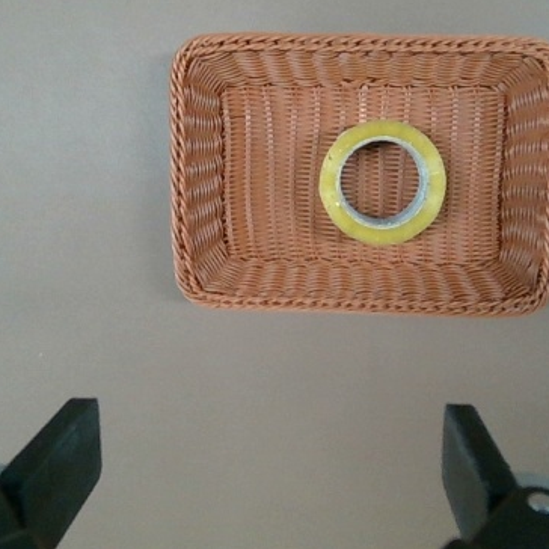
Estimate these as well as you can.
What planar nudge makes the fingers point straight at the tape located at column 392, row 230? Right by 3.4 inches / up by 0.6 inches
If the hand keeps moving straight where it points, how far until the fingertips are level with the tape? Roughly 14.9 inches
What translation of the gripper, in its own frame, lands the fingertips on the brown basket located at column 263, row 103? Left by 1.4 inches / up by 5.3 inches / forward by 16.5 inches
